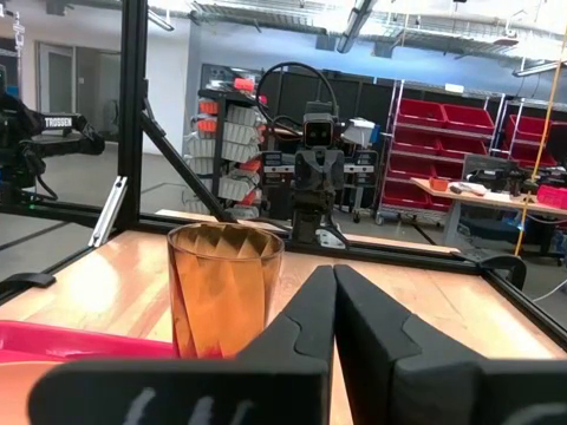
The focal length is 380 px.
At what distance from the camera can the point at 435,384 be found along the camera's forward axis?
0.145 feet

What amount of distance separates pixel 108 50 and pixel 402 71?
393.0 cm

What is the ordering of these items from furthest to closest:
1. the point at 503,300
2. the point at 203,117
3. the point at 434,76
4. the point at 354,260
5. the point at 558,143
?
1. the point at 434,76
2. the point at 558,143
3. the point at 203,117
4. the point at 354,260
5. the point at 503,300

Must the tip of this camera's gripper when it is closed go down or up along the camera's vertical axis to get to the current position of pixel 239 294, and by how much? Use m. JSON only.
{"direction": "down", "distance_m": 0.038}

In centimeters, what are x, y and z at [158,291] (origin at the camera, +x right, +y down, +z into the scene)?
(-17.6, 11.1, 54.5)

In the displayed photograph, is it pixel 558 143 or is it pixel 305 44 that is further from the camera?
pixel 305 44

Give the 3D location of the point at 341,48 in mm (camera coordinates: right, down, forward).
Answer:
(802, -2232, 5204)

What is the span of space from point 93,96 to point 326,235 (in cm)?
527.3

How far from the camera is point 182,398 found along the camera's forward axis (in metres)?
0.04

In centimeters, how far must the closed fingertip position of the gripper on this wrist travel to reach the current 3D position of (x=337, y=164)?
48.3

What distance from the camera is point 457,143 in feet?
13.77

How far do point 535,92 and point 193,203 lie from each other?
4.81m

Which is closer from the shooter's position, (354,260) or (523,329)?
(523,329)

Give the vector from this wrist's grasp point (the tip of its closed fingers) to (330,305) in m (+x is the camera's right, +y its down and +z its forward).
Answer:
(-0.004, 0.000, -0.030)

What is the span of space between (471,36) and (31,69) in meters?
5.60

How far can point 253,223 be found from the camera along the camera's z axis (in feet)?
2.98

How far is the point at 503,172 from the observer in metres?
2.79

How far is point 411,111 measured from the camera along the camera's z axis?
415.6cm

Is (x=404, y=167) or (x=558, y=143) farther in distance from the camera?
(x=404, y=167)

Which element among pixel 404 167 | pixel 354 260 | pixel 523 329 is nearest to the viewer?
pixel 523 329

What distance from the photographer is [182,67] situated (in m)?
5.26

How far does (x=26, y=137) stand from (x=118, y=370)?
0.88m

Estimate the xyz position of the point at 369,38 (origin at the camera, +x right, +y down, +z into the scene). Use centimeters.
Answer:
(116.1, -235.3, 513.4)

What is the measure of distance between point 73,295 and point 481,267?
71.6cm

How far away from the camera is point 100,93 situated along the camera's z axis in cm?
512.7

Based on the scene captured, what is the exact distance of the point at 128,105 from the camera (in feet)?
2.41

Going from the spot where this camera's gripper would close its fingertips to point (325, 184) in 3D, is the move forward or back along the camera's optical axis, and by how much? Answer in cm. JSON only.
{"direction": "forward", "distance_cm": 44.7}
